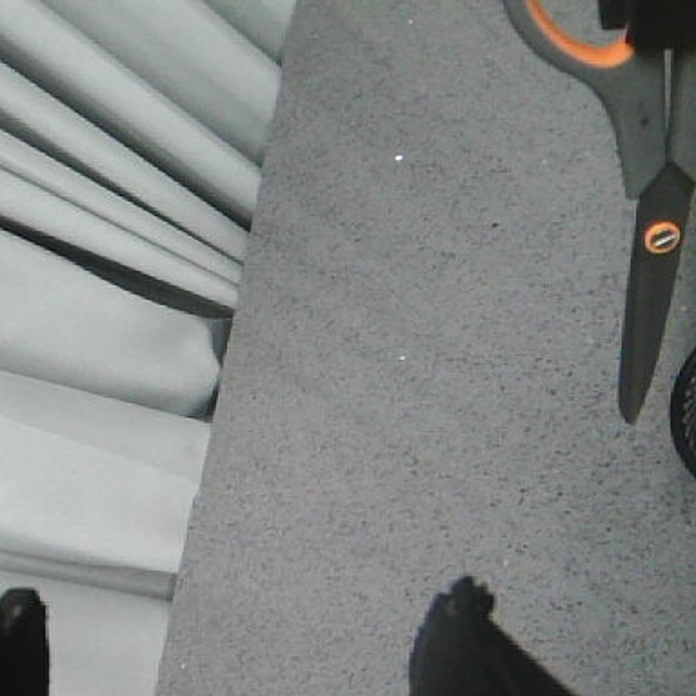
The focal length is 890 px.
**Question:** What is the up/down distance the TCP must travel in the tool frame to align with the scissors (centimetres)? A rough figure will do.
**Answer:** Looks like 5 centimetres up.

**Question:** how much left or right till im lined up with the scissors
Use centimetres. A rough figure will do.
**Answer:** Should be 14 centimetres to the right.

**Question:** Along the tool's pointing axis, how far past the tip is the scissors (centimetres)? A rough figure will do.
**Answer:** Around 19 centimetres to go.

